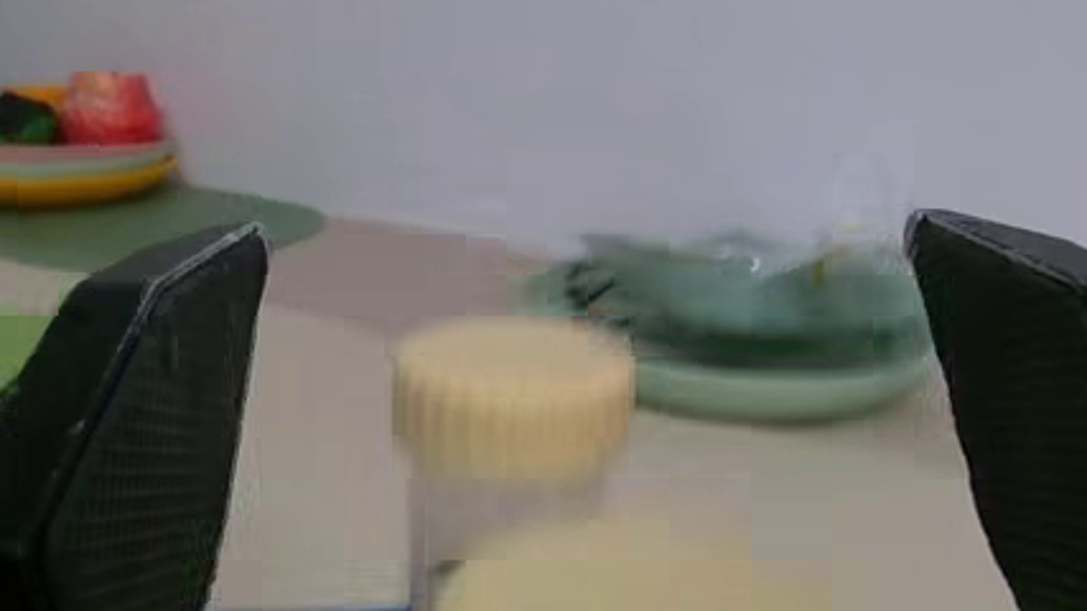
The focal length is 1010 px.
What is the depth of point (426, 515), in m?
0.144
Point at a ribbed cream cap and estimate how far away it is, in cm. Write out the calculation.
Position in the image: (515, 398)
Edge pixels: (395, 398), (632, 398)
Span in the image = 632 - 395 = 237 px
Real span ≈ 3.3 cm
Depth = focal length × real span / span in the image = 1010 × 3.3 / 237 = 14.1 cm
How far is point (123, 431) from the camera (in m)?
0.066
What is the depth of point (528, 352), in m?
0.143
